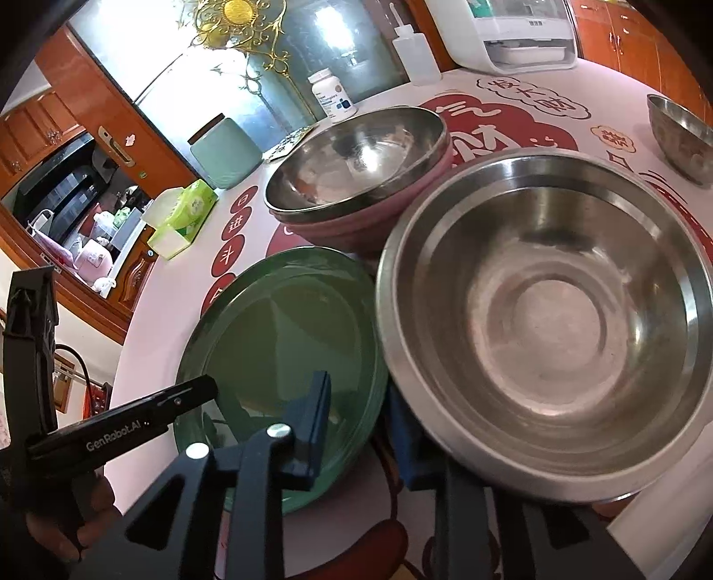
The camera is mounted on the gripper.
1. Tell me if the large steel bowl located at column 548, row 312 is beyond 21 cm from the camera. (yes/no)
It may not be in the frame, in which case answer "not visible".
No
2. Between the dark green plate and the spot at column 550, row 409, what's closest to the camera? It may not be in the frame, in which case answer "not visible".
The spot at column 550, row 409 is in front.
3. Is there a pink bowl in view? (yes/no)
Yes
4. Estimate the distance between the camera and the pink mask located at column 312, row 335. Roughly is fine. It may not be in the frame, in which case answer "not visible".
not visible
